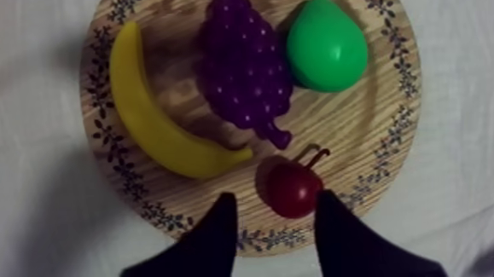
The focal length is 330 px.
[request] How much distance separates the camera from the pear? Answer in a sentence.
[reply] Its depth is about 245 millimeters.
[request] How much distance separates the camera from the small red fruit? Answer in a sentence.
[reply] Its depth is about 271 millimeters.
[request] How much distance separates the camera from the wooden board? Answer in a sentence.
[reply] Its depth is about 311 millimeters.
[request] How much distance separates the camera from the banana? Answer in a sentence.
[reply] Its depth is about 251 millimeters.
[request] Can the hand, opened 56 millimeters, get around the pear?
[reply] No
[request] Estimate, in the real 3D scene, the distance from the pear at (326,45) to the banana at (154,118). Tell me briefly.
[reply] Roughly 146 millimeters in a straight line.
